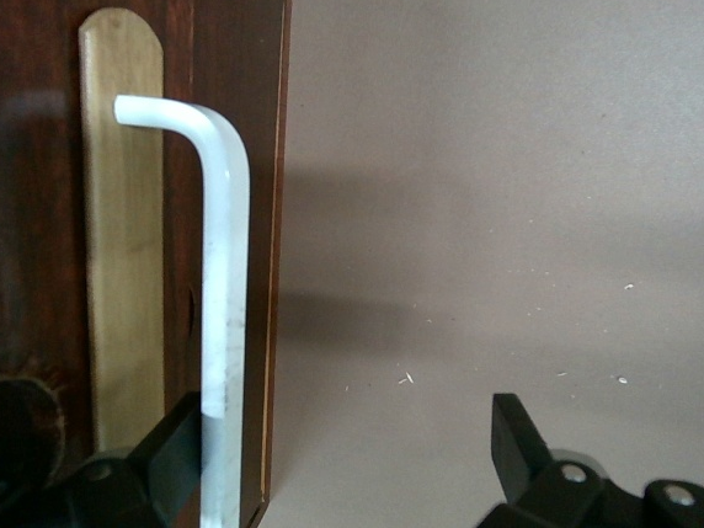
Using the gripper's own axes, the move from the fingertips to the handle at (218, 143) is 1.1 in left, 3.5 in up and 1.7 in back.
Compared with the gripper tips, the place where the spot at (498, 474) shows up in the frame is lower.
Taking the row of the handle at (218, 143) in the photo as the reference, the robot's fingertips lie below it.
